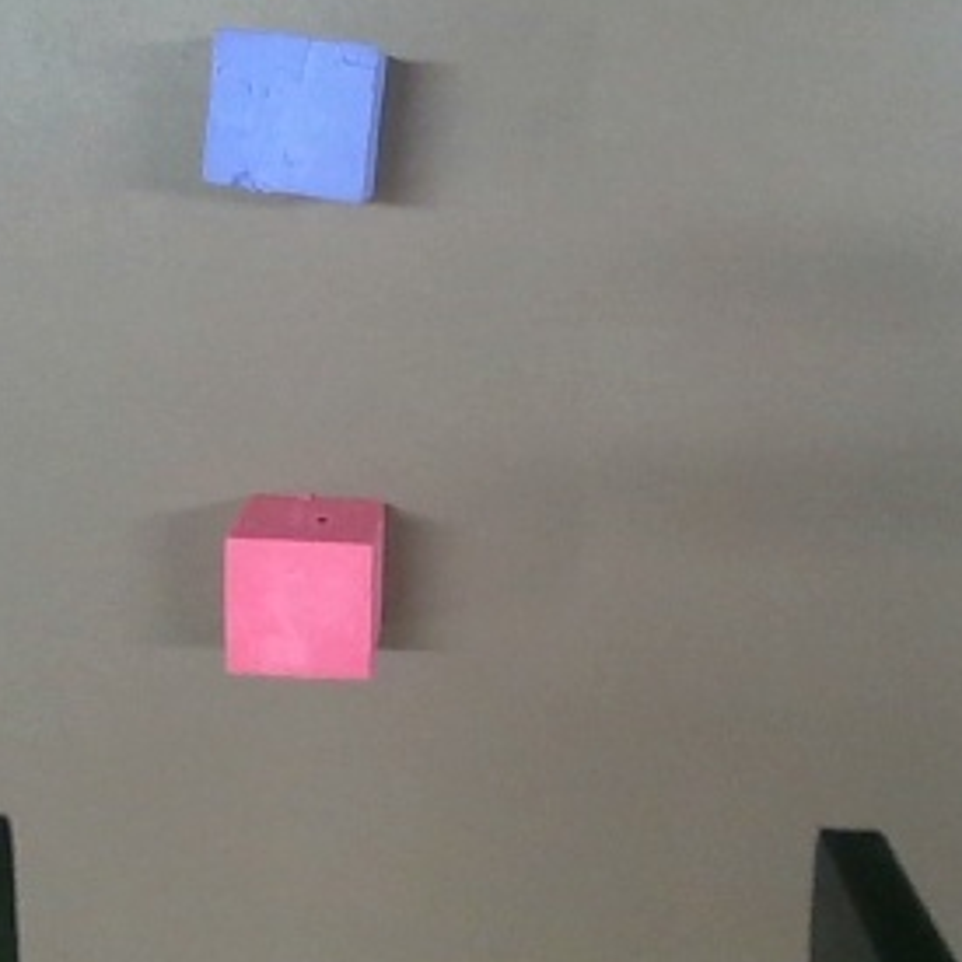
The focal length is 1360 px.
Down or up in the picture: which way must the pink block at pixel (299, 550) go to end up at the purple-blue cube at pixel (292, 99)?
(a) up
(b) down
a
In which direction, left or right, would the purple-blue cube at pixel (292, 99) need to slide to be horizontally centred in this wrist-camera image?
(a) right
(b) left
a
Is the width of the pink block at pixel (299, 550) smaller than 26 mm?
(a) No
(b) Yes
a
Does the purple-blue cube at pixel (292, 99) measure less than 80 mm in width?
(a) Yes
(b) No
a
Tell me: right or left, which way does the pink block at pixel (299, 550) have to move to be centred across the width of the photo?
(a) left
(b) right
b
